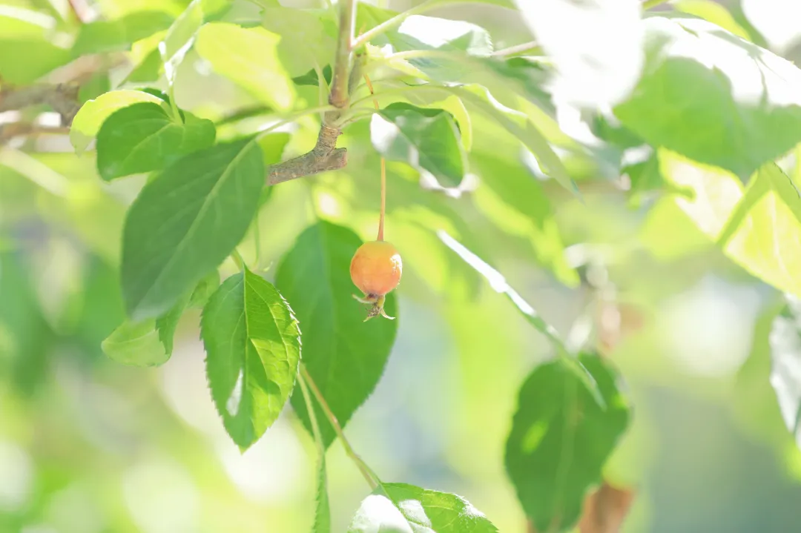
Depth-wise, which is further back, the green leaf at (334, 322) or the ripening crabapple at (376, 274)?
I'd go with the green leaf.
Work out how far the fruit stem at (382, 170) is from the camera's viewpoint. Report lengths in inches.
9.9 inches or so.
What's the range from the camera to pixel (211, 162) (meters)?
0.213 meters or so.
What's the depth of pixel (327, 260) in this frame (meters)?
I'd estimate 0.287 meters.
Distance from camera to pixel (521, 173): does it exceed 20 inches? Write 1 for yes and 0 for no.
0
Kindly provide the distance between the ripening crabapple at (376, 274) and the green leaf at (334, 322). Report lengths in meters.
0.041 meters or so.
